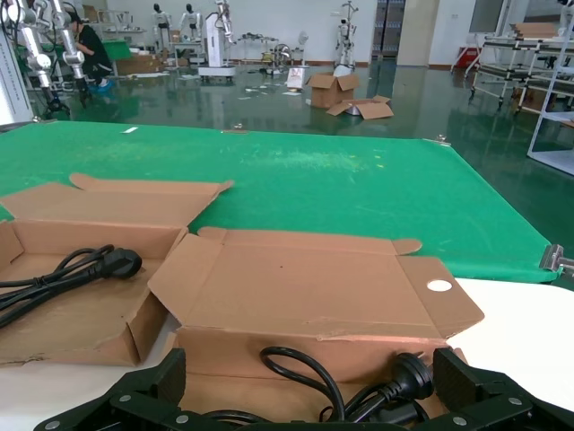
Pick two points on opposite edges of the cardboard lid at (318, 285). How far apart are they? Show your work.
Real size ≈ 31.5 cm
Endpoints: (154, 275), (466, 295)
Size in the image = √((466 − 154)² + (295 − 275)²) = 313 px
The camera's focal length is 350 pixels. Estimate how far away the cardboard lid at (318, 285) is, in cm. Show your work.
Distance from the camera = focal length × real size ÷ size in the image = 350 × 31.5 ÷ 313 = 35.2 cm
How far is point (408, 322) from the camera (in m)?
0.322
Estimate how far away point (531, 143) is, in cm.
280.1
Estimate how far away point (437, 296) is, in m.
0.358
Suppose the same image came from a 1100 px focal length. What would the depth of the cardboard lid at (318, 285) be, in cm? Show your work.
Distance from the camera = focal length × real size ÷ size in the image = 1100 × 31.5 ÷ 313 = 110.7 cm
